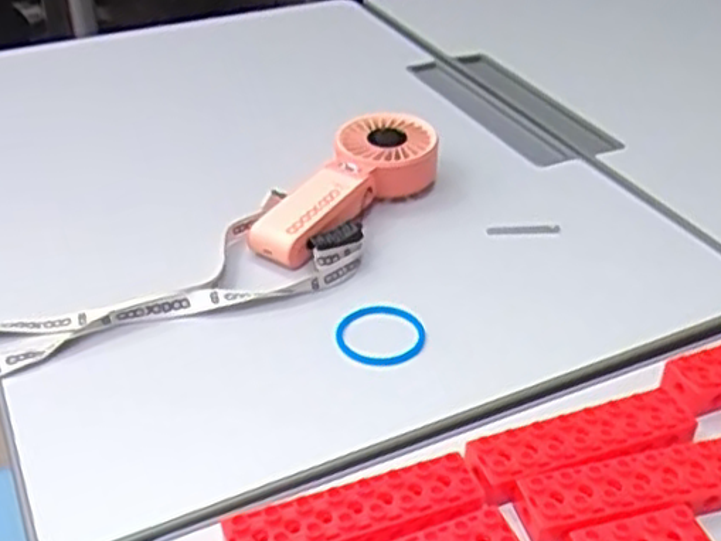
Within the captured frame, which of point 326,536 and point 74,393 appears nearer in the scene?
point 326,536

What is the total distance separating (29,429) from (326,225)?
0.773 feet

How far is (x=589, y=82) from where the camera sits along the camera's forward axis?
130.9cm

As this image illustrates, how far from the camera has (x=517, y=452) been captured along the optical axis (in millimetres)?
449

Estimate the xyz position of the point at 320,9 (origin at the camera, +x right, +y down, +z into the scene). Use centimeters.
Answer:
(-4.9, -32.0, 106.6)

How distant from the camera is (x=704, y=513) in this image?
439 millimetres

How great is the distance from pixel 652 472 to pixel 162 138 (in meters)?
0.900

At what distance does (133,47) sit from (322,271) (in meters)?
0.543

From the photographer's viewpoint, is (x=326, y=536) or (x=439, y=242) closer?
(x=326, y=536)

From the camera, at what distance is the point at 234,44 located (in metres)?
1.069

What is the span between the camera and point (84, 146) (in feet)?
3.730

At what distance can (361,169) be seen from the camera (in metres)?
0.655

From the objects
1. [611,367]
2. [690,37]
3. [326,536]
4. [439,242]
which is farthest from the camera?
[690,37]

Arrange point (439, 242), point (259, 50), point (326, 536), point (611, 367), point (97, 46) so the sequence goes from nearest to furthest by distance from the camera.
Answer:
point (326, 536)
point (611, 367)
point (439, 242)
point (97, 46)
point (259, 50)

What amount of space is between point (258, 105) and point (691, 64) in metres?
0.665

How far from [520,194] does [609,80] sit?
73.2 cm

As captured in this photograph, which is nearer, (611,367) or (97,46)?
(611,367)

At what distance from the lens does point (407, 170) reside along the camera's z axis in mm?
671

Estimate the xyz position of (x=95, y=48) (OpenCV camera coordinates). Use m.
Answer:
(-0.301, -0.252, 0.991)

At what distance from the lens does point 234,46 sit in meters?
1.070

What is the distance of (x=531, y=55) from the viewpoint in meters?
1.259

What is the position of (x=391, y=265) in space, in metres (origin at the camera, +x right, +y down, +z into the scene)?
(0.022, -0.004, 0.626)

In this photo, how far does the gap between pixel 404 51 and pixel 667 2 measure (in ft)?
1.332
